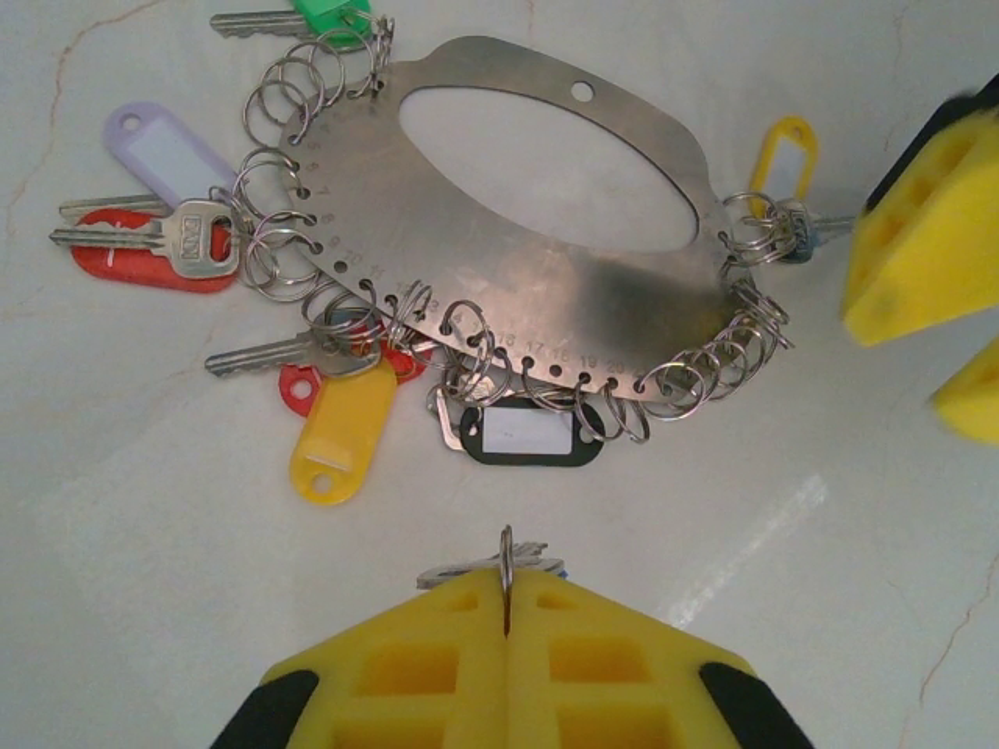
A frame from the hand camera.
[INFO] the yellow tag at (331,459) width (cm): 2.1
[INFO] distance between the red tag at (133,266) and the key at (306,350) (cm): 5.7
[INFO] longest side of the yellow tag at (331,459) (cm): 4.0
